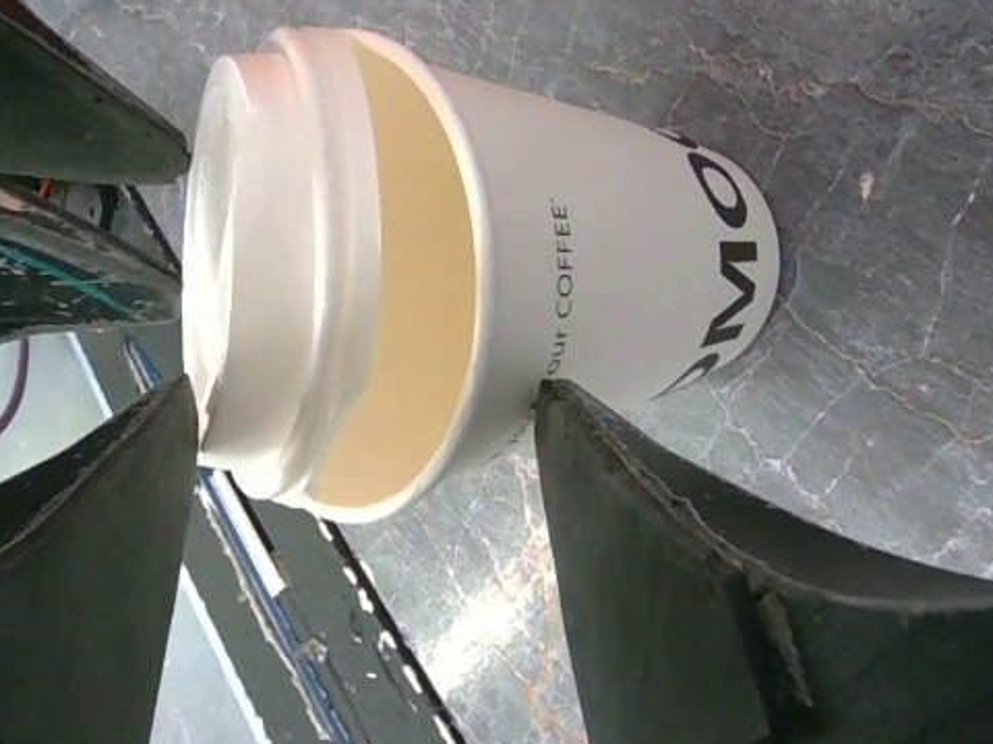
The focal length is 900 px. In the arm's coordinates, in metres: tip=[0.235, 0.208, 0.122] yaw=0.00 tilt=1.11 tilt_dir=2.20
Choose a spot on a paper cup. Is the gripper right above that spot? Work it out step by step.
Paper cup: at (538, 304)
Spot straight below the gripper: (364, 397)
Offset right in the image ≈ 0.017 m
Offset up in the image ≈ 0.015 m
Image right, in the arm's axes = (cos(yaw), sin(yaw)) = (cos(0.00), sin(0.00)) = (1.000, 0.000)
Image up, in the arm's axes = (-sin(yaw), cos(yaw)) = (0.000, 1.000)
Move = offset right * image right + offset up * image up = 0.017 * (1.000, 0.000) + 0.015 * (0.000, 1.000) = (0.017, 0.015) m
Target = tip + move = (0.235, 0.208) + (0.017, 0.015) = (0.252, 0.223) m
Distance to move = sqrt(0.017^2 + 0.015^2) = 0.023 m
Lined up (within 0.02 m)? 0.023 >= 0.02, so no
